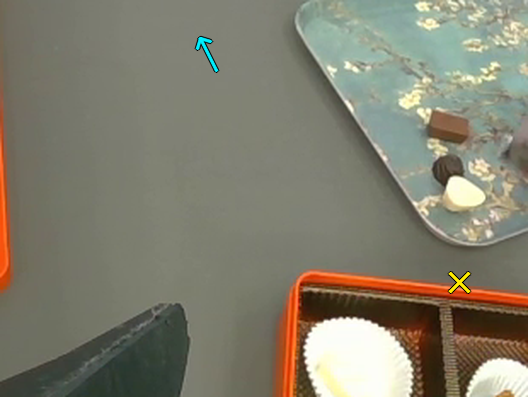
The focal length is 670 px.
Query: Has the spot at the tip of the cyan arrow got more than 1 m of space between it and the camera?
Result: Nope
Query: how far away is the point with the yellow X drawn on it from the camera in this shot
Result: 0.505 m
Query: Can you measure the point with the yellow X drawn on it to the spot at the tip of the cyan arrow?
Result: 0.320 m
